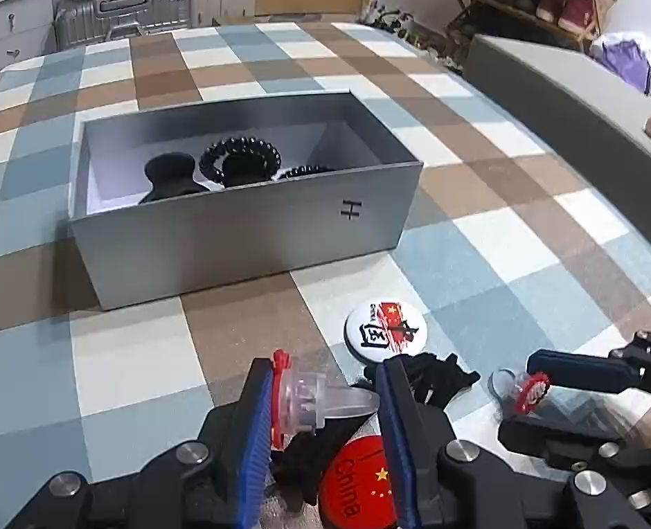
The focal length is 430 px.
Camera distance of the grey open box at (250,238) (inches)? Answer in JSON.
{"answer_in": 8.3}
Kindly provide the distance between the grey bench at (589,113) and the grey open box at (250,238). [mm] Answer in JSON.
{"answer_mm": 447}
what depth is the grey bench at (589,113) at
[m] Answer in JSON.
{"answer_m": 0.421}
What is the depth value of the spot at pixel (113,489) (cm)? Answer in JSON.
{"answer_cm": 6.9}
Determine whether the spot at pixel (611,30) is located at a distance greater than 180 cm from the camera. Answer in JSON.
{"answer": false}
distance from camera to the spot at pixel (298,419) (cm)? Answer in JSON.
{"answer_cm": 10.9}
